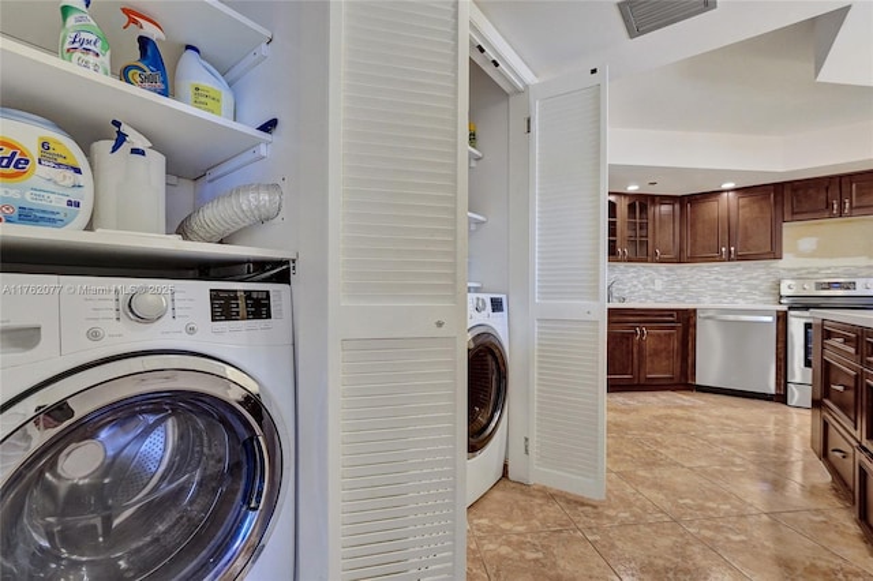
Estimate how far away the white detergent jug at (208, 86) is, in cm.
114.9
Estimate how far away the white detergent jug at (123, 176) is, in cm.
98.6
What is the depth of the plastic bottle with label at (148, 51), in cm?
108.0
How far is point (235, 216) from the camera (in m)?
1.104
